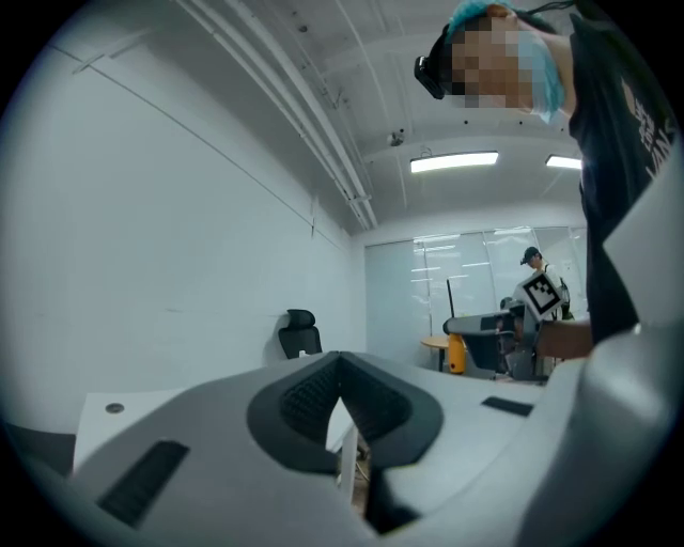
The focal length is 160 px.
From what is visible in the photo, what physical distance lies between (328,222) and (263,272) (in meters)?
1.447

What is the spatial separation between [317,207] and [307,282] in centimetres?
105.4

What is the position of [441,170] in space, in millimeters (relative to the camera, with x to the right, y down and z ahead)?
(2033, -2096, 2624)

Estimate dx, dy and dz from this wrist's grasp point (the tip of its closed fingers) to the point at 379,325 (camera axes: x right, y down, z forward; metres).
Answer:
(0.636, 0.818, 2.484)

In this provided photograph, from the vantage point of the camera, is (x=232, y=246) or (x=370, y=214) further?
(x=370, y=214)

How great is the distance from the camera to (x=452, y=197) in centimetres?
254.7

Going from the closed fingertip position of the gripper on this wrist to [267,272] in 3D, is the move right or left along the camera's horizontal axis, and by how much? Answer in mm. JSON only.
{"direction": "left", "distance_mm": 611}

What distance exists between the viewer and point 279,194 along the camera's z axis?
1.434 meters

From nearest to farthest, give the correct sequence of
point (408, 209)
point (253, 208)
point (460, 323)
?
point (460, 323)
point (253, 208)
point (408, 209)

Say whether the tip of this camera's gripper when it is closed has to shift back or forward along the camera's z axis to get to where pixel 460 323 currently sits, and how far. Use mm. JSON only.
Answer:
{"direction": "forward", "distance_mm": 104}

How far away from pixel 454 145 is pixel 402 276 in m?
2.311

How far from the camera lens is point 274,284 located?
4.274 ft

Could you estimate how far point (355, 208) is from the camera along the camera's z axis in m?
2.440

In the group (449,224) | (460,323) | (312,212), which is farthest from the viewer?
(449,224)

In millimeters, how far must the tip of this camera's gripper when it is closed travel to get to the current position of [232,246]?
1171

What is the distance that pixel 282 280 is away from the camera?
1.402m

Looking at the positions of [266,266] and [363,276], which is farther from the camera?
[363,276]

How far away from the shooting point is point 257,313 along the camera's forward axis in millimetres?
1106

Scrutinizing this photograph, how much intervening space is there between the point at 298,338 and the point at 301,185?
171.3 centimetres

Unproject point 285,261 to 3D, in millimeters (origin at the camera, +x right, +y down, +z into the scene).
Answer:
(-522, -116, 1464)

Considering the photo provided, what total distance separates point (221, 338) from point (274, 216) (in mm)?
1076

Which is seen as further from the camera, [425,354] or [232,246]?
[425,354]

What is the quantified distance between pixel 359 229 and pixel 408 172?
143.4cm

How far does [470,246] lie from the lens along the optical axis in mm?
2278

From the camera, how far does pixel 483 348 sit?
196mm

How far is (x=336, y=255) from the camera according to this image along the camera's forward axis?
247.6 centimetres

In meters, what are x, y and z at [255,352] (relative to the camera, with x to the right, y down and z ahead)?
(-0.630, 0.580, 1.037)
